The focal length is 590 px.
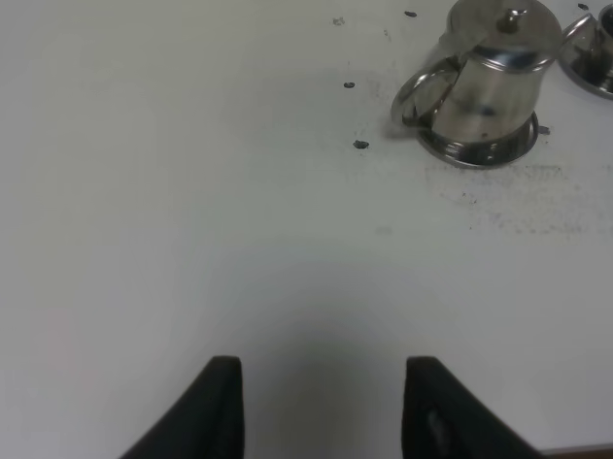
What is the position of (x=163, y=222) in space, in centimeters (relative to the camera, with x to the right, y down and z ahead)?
(-9.5, -0.5, 39.3)

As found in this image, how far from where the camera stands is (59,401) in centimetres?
32.5

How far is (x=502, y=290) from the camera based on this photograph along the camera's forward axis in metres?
0.374

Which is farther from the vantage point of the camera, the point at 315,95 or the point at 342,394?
the point at 315,95

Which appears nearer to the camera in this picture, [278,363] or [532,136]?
[278,363]

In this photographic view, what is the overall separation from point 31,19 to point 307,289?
342 millimetres

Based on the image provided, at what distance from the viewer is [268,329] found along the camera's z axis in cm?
35.4

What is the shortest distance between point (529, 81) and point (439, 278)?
13.5 centimetres

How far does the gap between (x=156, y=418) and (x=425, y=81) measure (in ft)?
0.869

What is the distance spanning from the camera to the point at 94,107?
0.447m

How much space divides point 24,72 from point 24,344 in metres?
0.232

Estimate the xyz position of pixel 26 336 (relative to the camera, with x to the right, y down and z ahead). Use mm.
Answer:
(-162, 62, 346)

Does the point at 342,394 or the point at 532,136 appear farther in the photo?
the point at 532,136

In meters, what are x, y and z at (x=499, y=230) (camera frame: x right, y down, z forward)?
(0.130, 0.001, 0.400)

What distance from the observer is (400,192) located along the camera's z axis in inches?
16.35

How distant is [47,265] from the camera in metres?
0.372

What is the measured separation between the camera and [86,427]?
319 mm

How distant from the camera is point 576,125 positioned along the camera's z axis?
17.97 inches

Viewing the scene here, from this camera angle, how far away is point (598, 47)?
46.9cm

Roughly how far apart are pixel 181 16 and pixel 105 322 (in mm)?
285

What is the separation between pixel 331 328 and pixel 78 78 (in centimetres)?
28.4
